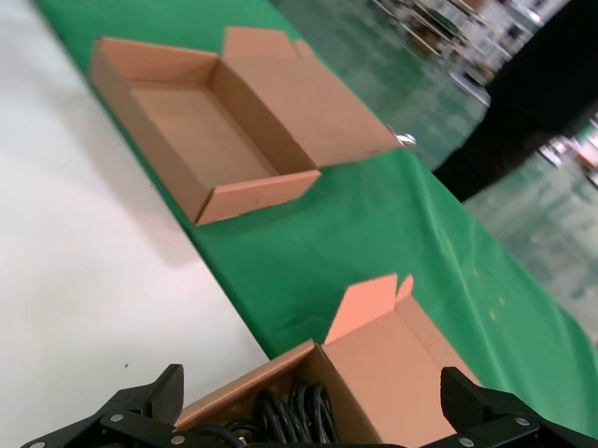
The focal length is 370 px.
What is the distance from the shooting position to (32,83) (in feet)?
1.320

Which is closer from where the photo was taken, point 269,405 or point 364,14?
point 269,405

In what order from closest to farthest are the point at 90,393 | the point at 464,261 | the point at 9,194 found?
the point at 90,393 < the point at 9,194 < the point at 464,261

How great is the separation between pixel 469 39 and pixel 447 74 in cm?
40.7

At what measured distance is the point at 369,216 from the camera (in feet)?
1.879

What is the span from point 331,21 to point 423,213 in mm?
3327

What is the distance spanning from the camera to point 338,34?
10.976 feet

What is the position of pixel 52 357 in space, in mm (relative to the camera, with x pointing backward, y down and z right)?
(-255, 93, -175)

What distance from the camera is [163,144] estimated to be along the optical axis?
14.64 inches

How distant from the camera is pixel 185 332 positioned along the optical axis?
1.036 ft

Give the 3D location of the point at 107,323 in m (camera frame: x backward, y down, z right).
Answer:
(-0.288, 0.078, -0.153)

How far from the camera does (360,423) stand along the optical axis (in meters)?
0.289

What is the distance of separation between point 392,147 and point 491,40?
3.955 m

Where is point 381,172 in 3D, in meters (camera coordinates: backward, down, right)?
(-0.685, -0.100, 0.151)

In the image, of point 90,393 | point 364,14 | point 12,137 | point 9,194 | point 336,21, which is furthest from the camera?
point 364,14

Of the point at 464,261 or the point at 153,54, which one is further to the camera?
the point at 464,261

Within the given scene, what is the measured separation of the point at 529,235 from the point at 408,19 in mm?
2635

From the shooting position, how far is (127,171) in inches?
15.52

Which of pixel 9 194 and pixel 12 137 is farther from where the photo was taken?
pixel 12 137

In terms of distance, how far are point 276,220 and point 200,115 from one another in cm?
18.6

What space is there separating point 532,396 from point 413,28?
421.8cm

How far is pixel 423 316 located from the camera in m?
0.476

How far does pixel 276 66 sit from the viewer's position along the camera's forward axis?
0.567 meters
